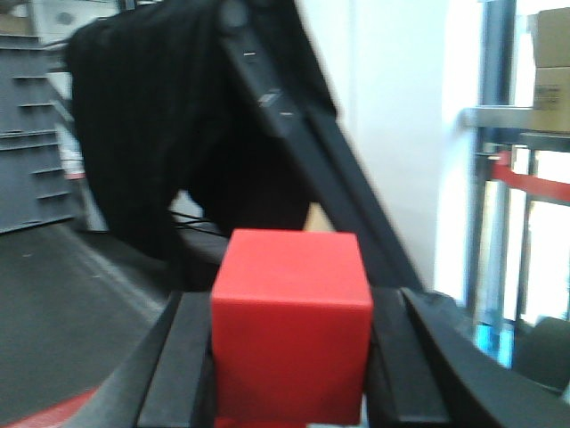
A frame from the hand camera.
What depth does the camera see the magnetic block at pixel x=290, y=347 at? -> Maybe 0.086 metres.
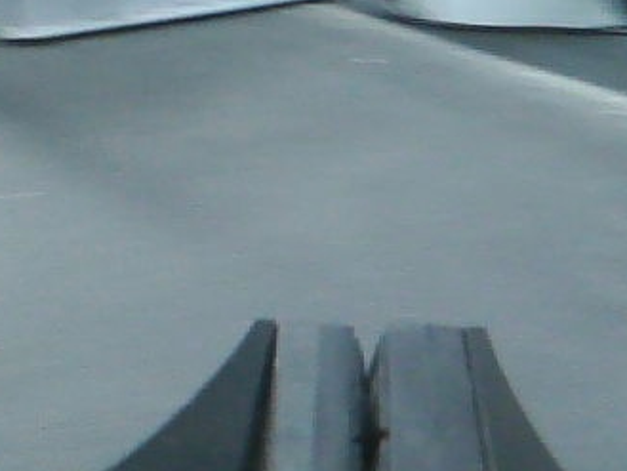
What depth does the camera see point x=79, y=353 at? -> Maybe 0.357 metres.
